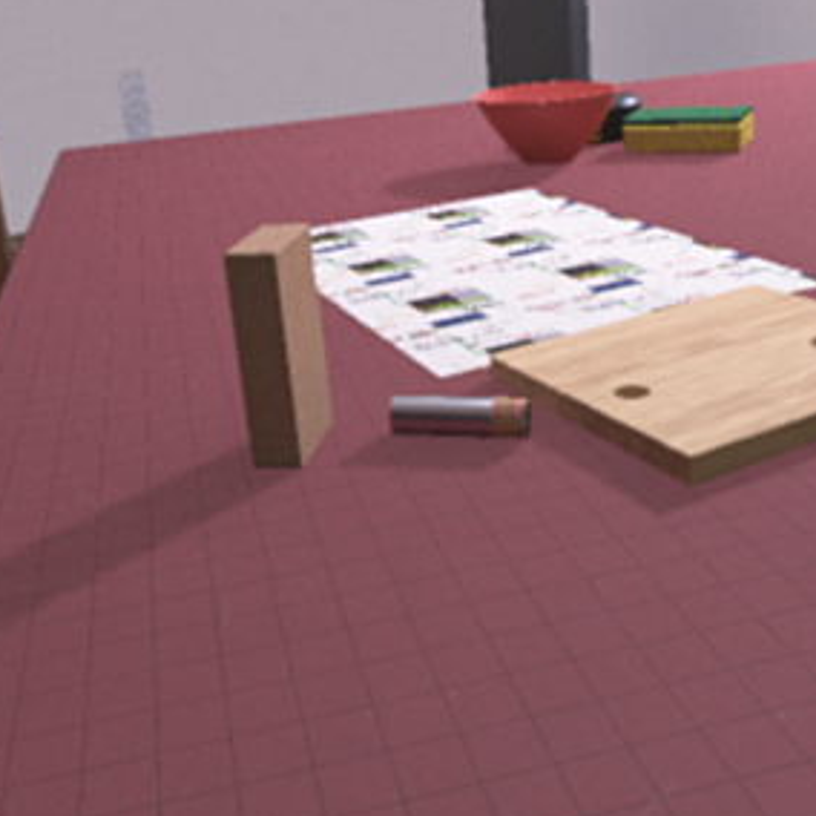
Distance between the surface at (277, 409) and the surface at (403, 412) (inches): 1.9 inches
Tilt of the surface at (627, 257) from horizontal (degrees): 0 deg
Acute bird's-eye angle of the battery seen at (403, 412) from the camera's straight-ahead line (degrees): 72 deg
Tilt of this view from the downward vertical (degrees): 67 deg
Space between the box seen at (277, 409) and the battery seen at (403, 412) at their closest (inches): 1.0 inches
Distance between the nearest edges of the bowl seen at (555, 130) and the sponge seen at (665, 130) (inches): 0.6 inches
